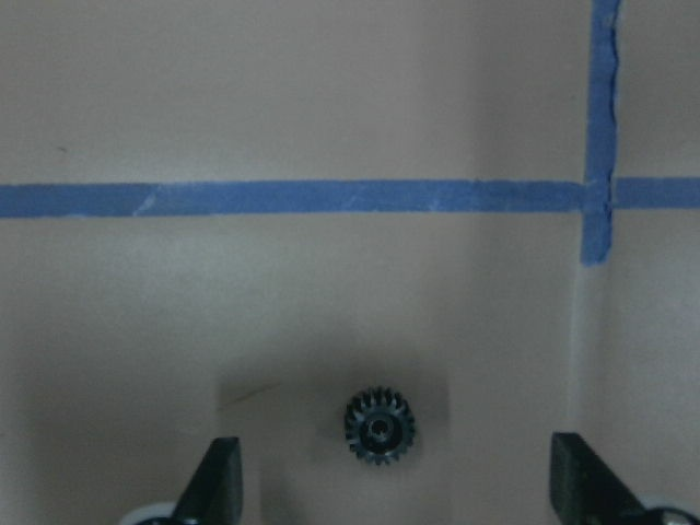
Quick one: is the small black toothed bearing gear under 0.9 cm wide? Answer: no
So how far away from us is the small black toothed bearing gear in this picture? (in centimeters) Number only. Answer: 16.1
